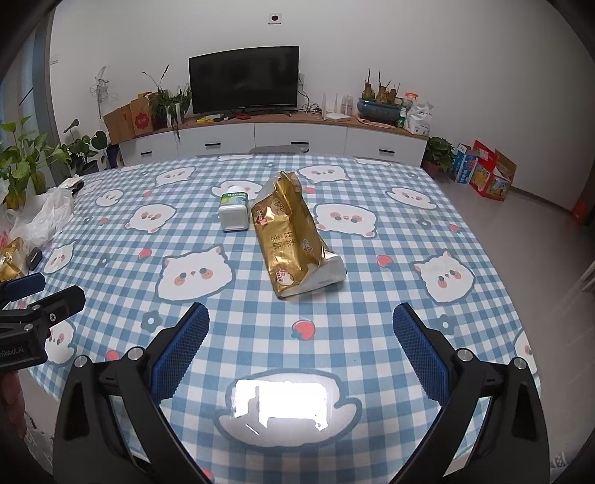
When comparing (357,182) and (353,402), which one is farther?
(357,182)

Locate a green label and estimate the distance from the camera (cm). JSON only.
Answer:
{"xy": [234, 200], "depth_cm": 30.8}

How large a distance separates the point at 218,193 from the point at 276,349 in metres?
0.30

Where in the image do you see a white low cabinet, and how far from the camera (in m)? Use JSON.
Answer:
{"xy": [298, 140], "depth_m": 1.328}

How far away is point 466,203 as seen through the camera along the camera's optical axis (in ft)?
4.57

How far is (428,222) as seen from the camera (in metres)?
0.36

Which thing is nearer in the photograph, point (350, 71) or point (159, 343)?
point (159, 343)

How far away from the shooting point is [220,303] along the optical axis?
23.6 cm

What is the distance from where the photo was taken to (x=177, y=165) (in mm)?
494

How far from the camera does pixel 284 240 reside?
0.965 feet

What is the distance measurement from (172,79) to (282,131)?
971 mm

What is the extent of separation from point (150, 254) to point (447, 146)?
1.82 metres

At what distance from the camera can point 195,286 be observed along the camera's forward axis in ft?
0.82

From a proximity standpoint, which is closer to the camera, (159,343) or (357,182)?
(159,343)

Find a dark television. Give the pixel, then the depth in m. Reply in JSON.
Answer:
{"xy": [244, 80], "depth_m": 1.161}

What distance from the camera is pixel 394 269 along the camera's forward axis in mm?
283

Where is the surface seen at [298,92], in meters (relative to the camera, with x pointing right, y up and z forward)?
(-0.031, 0.997, 1.299)

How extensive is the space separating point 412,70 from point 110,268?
1850mm

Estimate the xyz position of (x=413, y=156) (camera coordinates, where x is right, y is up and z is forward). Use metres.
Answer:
(0.757, 0.590, 1.369)

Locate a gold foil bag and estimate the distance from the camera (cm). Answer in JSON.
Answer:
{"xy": [292, 238], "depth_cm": 29.5}

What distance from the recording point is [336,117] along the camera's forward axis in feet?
4.26
